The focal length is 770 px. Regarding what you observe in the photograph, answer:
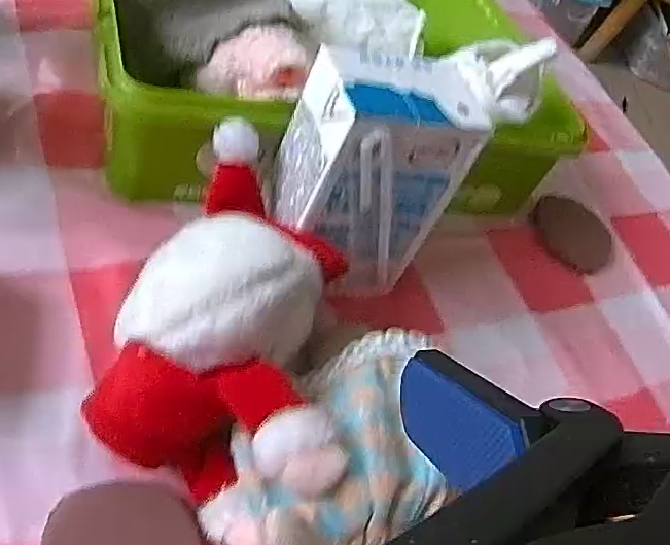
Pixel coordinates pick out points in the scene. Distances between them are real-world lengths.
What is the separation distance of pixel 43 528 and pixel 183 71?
21.6cm

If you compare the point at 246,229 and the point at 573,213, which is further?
the point at 573,213

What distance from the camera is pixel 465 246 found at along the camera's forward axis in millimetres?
398

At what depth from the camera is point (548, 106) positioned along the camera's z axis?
16.13 inches

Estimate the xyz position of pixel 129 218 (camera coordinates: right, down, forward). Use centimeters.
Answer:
(-9.0, -2.3, 33.0)

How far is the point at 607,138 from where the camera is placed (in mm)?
529

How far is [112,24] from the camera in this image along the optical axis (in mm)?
308

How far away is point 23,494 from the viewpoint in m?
0.240

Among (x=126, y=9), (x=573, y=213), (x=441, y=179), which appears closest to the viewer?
(x=441, y=179)

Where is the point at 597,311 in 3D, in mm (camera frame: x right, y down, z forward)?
(144, 24, 405)

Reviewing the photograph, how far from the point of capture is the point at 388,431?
0.242 m

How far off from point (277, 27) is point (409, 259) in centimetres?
12.0

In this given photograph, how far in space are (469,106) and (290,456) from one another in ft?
0.489

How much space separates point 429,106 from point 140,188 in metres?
0.134

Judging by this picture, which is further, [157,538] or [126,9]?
[126,9]

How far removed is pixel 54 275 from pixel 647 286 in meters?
0.332

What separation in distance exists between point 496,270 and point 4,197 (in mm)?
244

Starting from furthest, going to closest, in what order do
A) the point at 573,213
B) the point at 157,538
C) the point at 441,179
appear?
the point at 573,213 > the point at 441,179 > the point at 157,538

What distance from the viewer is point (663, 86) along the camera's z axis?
135.7 cm

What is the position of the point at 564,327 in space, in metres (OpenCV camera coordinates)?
(0.120, 0.030, 0.387)

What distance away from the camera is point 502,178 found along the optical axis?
0.397 m

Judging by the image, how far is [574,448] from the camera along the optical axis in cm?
9.4
